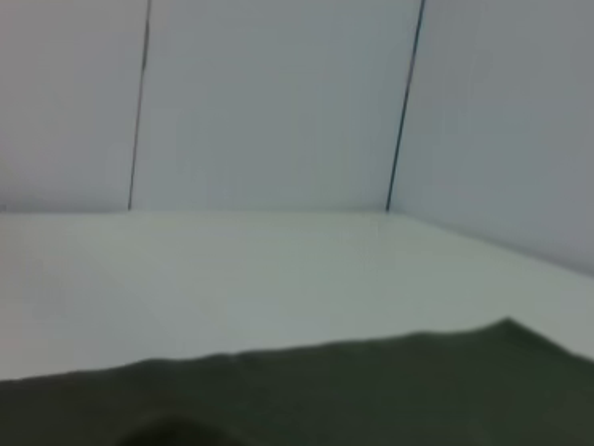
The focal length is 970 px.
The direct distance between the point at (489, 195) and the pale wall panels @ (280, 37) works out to 313 mm.
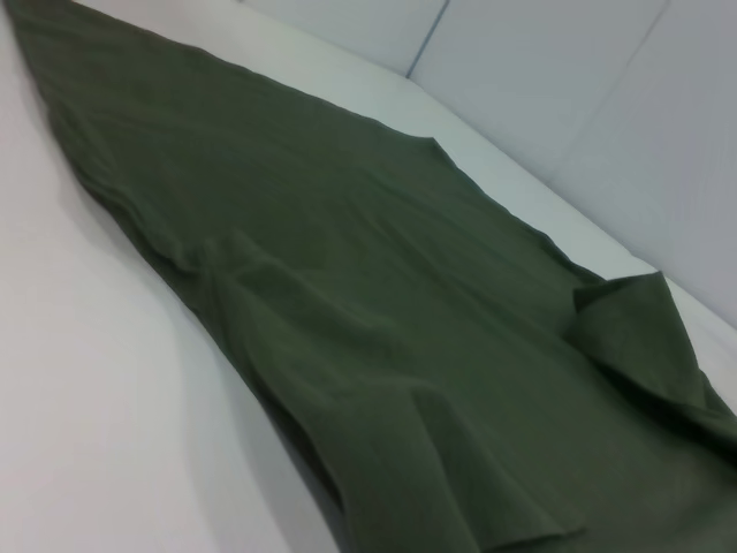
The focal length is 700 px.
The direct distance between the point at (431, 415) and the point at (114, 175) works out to 216 mm.
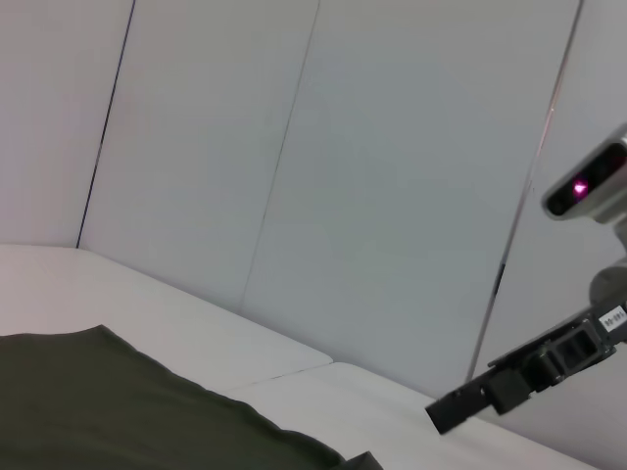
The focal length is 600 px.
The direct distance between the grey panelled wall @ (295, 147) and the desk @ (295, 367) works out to 368 mm.
